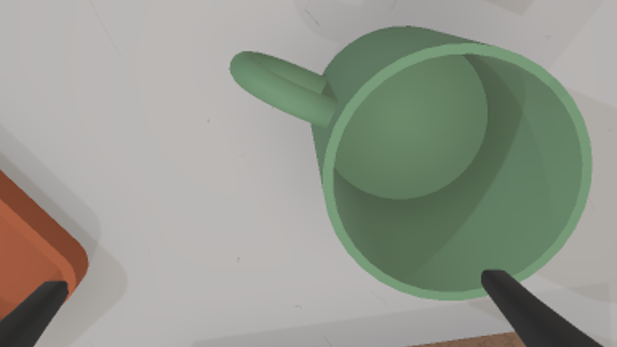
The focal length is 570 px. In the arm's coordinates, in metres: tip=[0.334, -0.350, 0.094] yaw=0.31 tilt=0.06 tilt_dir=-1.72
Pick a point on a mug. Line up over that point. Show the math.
Mug: at (437, 155)
Spot straight below the gripper: (280, 152)
Error right in the image ≈ 0.069 m
Error up in the image ≈ -0.001 m
Image right, in the arm's axes = (cos(yaw), sin(yaw)) = (cos(0.31), sin(0.31)) = (0.952, 0.305)
Image up, in the arm's axes = (-sin(yaw), cos(yaw)) = (-0.305, 0.952)
Move = error right × image right + error up × image up = 0.069 × (0.952, 0.305) + (-0.001) × (-0.305, 0.952) = (0.066, 0.020) m
Target = tip + move = (0.334, -0.350) + (0.066, 0.020) = (0.400, -0.330) m
Length of the move = √(0.066² + 0.020²) = 0.069 m
Lined up to begin with (within 0.02 m)? 0.069 ≥ 0.02, so no
